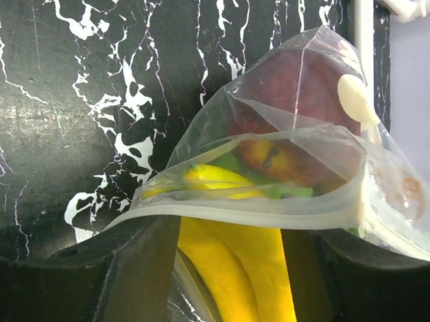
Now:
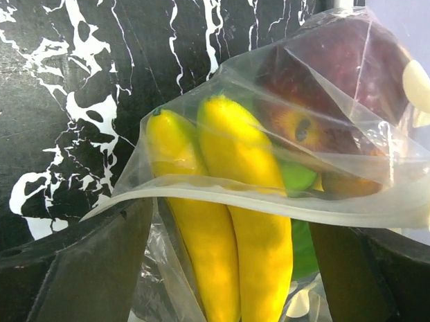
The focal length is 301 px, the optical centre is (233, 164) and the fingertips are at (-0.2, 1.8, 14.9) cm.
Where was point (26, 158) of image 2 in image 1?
[81, 180]
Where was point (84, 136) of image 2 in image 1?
[125, 167]
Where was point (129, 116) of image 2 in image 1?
[162, 154]
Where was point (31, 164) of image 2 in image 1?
[84, 185]
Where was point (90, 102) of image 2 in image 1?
[133, 141]
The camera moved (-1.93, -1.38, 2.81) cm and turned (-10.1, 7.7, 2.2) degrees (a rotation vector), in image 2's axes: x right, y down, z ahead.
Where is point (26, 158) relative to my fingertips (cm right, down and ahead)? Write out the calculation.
In image 1: (81, 180)
Lens distortion: small
Corrected for the turn = (81, 180) rotated by (10.1, -7.7, -2.2) degrees = (25, 133)
Disparity in y = 133 − 158 = -25 px
Pixels from centre = 133 − 164 = -31 px
Depth = (focal length × move down − pixels from centre × move ahead) / disparity = (301 × (-1.38) − (-31) × 2.81) / (-25) = (-415.38 − (-87.11)) / (-25) = -328.27 / (-25) = 13.1 cm
Right of the camera = (x − centre x) × depth / focal length = (26 − 233) × 13.1 / 301 = -9.0 cm
Down from the camera = (y − centre y) × depth / focal length = (158 − 164) × 13.1 / 301 = -0.3 cm
From the fingertips = (right, down, depth) − fingertips = (-9.0, -0.3, 13.1) − (-0.2, 1.8, 14.9) = (-8.8, -2.1, -1.8) cm
Between the fingers? no
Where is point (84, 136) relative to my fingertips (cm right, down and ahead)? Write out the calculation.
In image 1: (125, 167)
Lens distortion: small
Corrected for the turn = (125, 167) rotated by (10.1, -7.7, -2.2) degrees = (74, 117)
Disparity in y = 117 − 136 = -19 px
Pixels from centre = 117 − 164 = -47 px
Depth = (focal length × move down − pixels from centre × move ahead) / disparity = (301 × (-1.38) − (-47) × 2.81) / (-19) = (-415.38 − (-132.07)) / (-19) = -283.31 / (-19) = 14.9 cm
Right of the camera = (x − centre x) × depth / focal length = (84 − 233) × 14.9 / 301 = -7.4 cm
Down from the camera = (y − centre y) × depth / focal length = (136 − 164) × 14.9 / 301 = -1.4 cm
From the fingertips = (right, down, depth) − fingertips = (-7.4, -1.4, 14.9) − (-0.2, 1.8, 14.9) = (-7.2, -3.2, 0.0) cm
Between the fingers? no
